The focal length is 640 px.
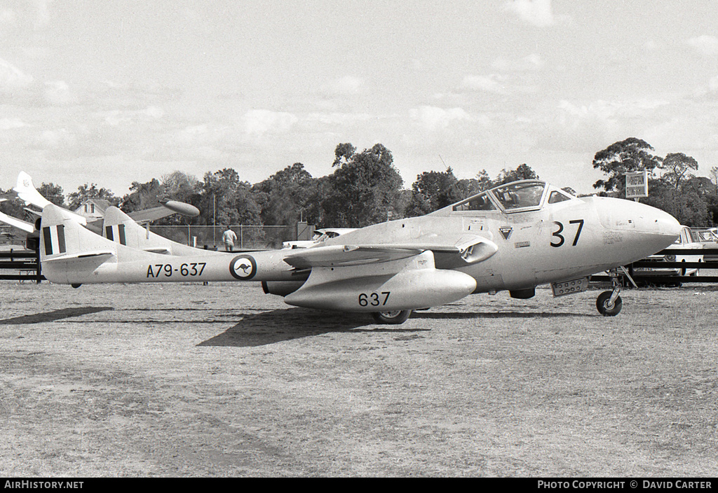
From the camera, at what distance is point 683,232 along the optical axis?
2175 centimetres

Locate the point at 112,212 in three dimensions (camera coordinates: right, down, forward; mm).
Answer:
(-6055, -836, 15695)

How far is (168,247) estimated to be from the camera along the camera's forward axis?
14500mm

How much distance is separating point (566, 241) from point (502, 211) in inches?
50.4

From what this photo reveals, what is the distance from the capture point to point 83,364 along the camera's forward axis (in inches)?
324

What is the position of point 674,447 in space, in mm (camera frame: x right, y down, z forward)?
(2318, 1474, 4688)

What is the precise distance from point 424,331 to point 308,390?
14.1 feet

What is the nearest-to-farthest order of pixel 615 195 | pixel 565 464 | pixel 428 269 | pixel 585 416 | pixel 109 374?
pixel 565 464
pixel 585 416
pixel 109 374
pixel 428 269
pixel 615 195

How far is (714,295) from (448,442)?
1331 centimetres

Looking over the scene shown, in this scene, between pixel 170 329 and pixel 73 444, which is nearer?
pixel 73 444

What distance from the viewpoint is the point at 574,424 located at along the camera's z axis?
533 centimetres

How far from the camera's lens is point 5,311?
1416 cm

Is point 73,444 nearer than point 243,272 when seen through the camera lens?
Yes

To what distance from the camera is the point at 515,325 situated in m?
11.1

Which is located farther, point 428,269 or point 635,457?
point 428,269

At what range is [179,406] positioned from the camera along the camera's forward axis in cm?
609

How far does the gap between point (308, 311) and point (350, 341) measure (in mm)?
4198

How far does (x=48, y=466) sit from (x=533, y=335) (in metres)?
7.47

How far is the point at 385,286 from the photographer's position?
421 inches

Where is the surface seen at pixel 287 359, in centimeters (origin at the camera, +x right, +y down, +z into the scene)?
(-95, 152, 855)

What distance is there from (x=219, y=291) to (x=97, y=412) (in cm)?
1311

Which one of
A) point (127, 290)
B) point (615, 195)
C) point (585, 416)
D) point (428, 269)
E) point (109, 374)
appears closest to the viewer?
point (585, 416)

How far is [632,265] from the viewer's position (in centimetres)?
1845
